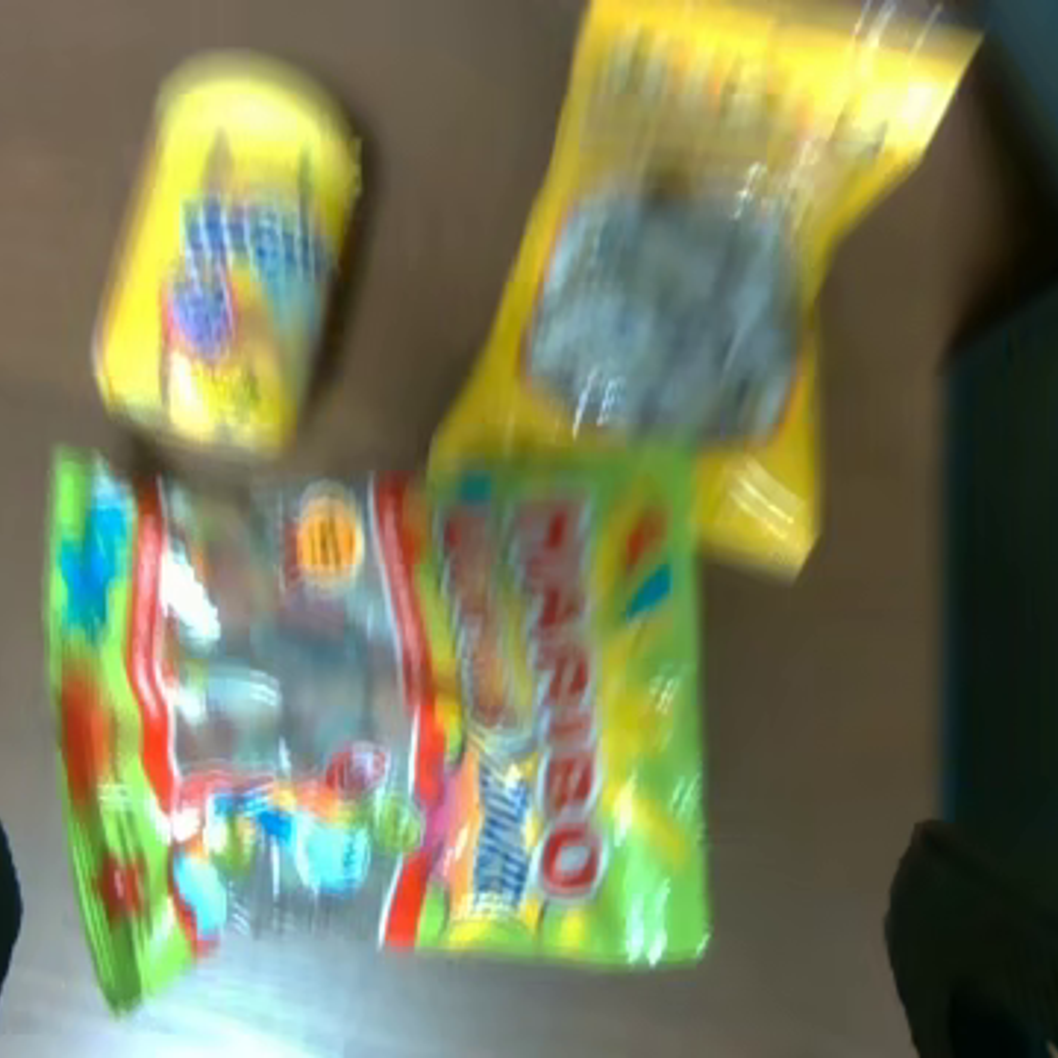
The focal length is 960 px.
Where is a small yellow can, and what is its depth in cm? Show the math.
Pixel: (207, 342)
Opposite edges: (129, 226), (333, 279)
Span in pixels = √((333 - 129)² + (279 - 226)²) = 211 px
True span ≈ 5.7 cm
Distance from the camera = focal length · true span / span in pixels = 960 · 5.7 / 211 = 25.9 cm
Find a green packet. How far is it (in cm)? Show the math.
Pixel: (374, 662)
Opposite edges: (62, 731), (696, 709)
Span in pixels = √((696 - 62)² + (731 - 709)²) = 634 px
True span ≈ 17.2 cm
Distance from the camera = focal length · true span / span in pixels = 960 · 17.2 / 634 = 26.0 cm
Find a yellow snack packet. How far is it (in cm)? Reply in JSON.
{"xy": [753, 107], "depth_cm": 28.0}
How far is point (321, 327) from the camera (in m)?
0.28
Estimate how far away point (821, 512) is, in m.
0.30
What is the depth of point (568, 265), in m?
0.28
